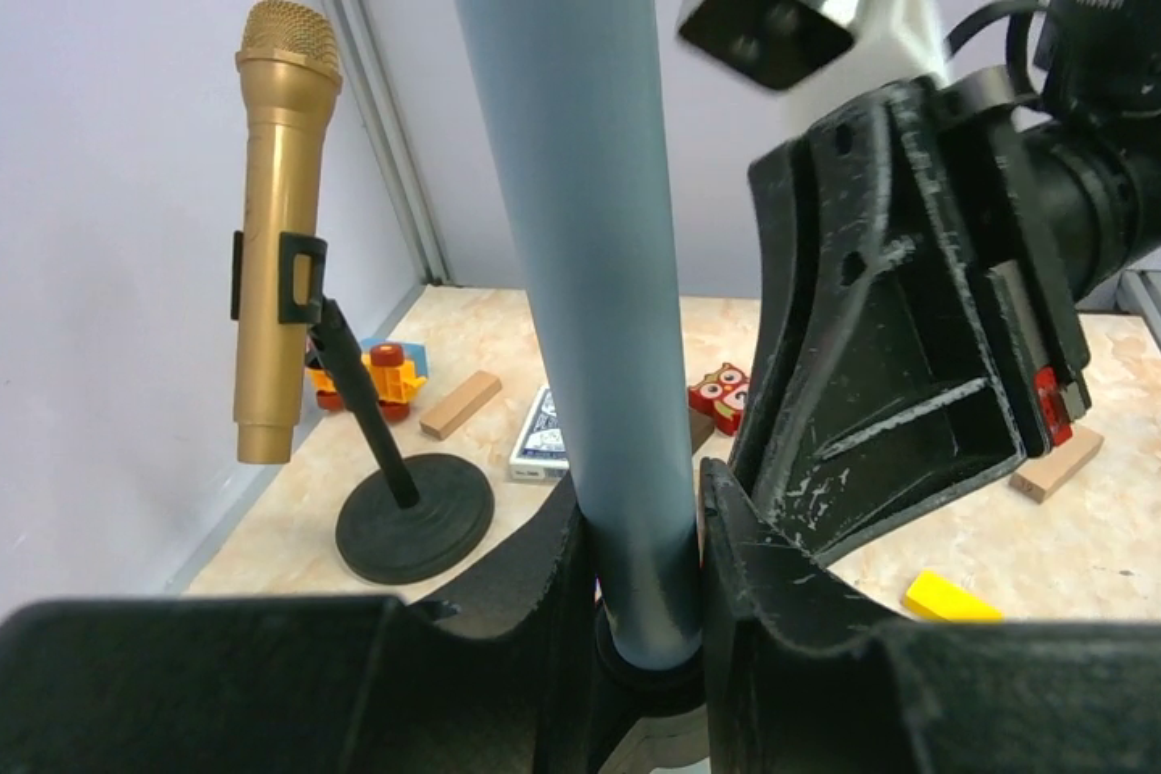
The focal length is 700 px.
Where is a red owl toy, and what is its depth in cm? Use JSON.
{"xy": [718, 394], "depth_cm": 56.3}
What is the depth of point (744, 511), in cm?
11.2
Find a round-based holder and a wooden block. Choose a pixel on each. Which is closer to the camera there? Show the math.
Round-based holder: pixel (400, 544), depth ≈ 47.8 cm
Wooden block: pixel (442, 418), depth ≈ 58.3 cm
Depths: 47.8 < 58.3
Closer to the camera: round-based holder
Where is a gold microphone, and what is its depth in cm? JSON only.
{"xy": [286, 57], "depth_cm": 33.4}
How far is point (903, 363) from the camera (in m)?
0.18
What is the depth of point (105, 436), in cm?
46.2
